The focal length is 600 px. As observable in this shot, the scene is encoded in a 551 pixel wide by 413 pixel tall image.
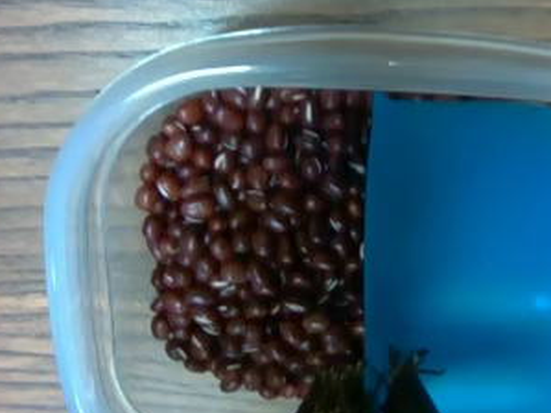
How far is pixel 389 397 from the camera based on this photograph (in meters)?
0.081

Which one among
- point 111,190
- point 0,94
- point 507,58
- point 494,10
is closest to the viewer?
point 507,58

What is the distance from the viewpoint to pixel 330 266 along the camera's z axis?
0.508ft

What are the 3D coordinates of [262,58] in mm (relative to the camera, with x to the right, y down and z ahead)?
(-2, -30, 124)

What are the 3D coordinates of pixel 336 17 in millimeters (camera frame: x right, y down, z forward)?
(19, -59, 185)

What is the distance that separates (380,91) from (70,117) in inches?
4.49

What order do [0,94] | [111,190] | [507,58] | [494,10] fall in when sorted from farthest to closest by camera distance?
[0,94] → [494,10] → [111,190] → [507,58]

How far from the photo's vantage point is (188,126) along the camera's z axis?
155 mm

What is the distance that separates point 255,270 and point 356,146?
41 millimetres

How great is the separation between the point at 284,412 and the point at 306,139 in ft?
0.420

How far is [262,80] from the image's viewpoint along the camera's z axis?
12.5 centimetres

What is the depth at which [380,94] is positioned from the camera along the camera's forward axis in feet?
0.409

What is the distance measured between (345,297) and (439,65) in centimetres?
6.7

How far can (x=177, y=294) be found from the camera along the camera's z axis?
0.542 feet

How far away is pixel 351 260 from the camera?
15.4cm

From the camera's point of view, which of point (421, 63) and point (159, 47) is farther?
point (159, 47)

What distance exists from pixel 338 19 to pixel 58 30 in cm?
8.5

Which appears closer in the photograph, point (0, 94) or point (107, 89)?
point (107, 89)

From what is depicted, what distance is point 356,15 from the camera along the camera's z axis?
0.184 meters

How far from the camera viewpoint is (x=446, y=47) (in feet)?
0.403

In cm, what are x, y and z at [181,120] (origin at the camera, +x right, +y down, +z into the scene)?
(-2.3, -2.2, 15.5)
